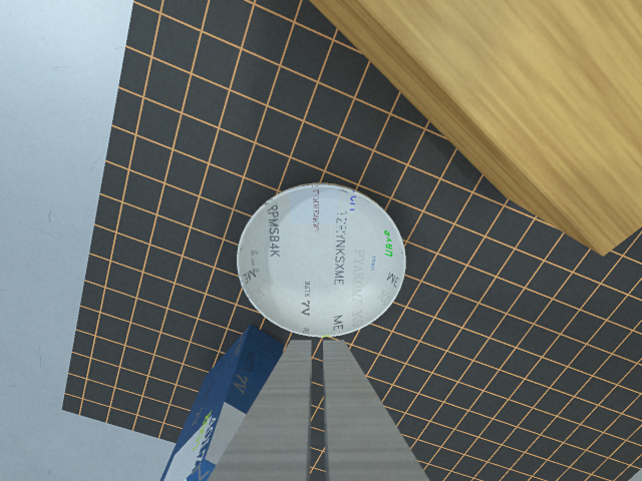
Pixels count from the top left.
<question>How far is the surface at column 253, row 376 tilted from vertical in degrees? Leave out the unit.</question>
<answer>0</answer>
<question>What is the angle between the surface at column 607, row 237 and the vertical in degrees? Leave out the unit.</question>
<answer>90</answer>
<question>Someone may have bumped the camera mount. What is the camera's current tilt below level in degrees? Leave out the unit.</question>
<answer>68</answer>
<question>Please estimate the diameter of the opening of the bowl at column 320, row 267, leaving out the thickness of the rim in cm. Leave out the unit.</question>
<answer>8.6</answer>
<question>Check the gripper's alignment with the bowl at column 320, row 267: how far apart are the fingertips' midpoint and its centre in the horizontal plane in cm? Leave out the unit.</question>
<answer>0.7</answer>
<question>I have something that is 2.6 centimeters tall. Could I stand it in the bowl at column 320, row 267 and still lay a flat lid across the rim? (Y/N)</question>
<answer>N.</answer>
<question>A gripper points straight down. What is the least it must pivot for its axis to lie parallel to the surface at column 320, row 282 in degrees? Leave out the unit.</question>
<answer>90</answer>
